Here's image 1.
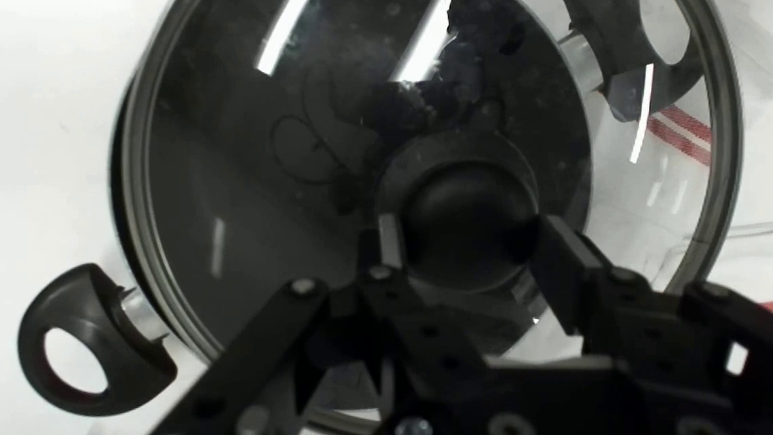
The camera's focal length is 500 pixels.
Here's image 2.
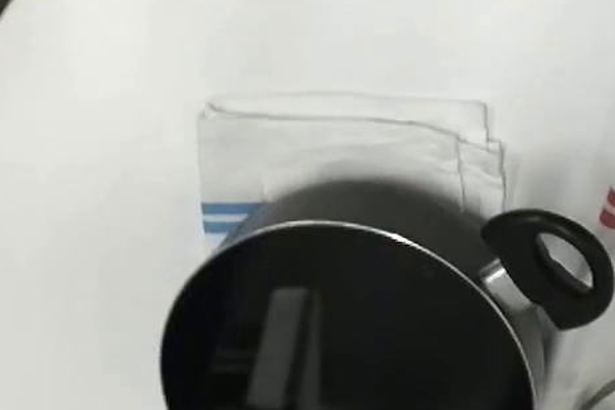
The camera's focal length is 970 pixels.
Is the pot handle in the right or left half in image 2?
Right
